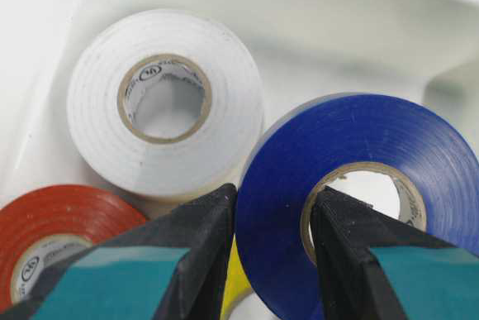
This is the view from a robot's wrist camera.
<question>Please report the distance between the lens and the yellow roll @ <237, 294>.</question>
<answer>189 millimeters</answer>
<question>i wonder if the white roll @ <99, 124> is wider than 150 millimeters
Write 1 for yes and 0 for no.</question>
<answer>0</answer>
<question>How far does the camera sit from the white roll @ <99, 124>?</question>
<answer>201 millimeters</answer>
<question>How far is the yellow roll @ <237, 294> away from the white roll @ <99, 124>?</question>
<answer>83 millimeters</answer>
